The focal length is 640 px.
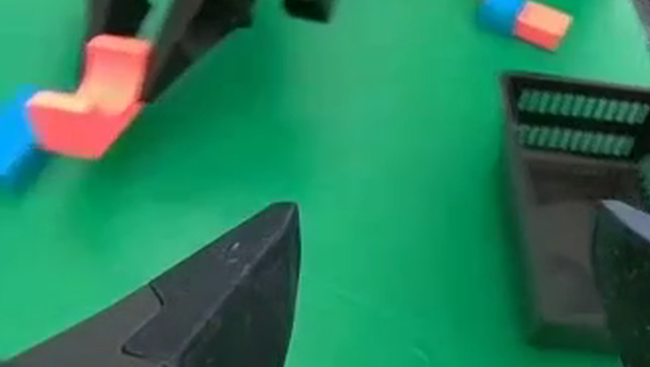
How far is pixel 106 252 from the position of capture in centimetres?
31.8

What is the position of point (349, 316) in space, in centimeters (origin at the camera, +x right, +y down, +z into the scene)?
(1.3, 6.2, 31.0)

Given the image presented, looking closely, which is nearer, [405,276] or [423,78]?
[405,276]

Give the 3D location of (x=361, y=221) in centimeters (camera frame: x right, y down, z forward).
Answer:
(2.0, 2.0, 34.5)

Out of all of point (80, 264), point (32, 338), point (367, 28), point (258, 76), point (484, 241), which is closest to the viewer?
point (32, 338)

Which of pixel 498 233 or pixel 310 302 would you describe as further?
pixel 498 233

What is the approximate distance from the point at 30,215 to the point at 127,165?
0.052 m

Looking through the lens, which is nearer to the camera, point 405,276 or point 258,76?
point 405,276

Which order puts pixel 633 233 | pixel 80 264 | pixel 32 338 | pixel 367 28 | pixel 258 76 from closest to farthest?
pixel 633 233 < pixel 32 338 < pixel 80 264 < pixel 258 76 < pixel 367 28

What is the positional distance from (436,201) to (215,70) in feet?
0.528

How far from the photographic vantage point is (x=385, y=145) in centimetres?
38.2

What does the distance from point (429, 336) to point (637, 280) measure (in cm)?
22.8

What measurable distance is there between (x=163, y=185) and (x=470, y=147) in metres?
0.180

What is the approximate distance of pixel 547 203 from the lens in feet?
1.191

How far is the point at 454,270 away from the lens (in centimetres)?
33.1

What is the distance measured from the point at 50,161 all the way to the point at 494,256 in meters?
0.238

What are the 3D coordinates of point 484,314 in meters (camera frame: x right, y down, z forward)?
(0.079, 0.064, 0.317)

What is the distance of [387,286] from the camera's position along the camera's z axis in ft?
1.057

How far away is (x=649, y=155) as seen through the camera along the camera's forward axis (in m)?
0.361

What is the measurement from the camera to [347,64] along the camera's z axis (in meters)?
0.424

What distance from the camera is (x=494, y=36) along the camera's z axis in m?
0.463

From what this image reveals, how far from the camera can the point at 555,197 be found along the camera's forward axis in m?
0.366

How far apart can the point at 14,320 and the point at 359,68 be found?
24.3cm
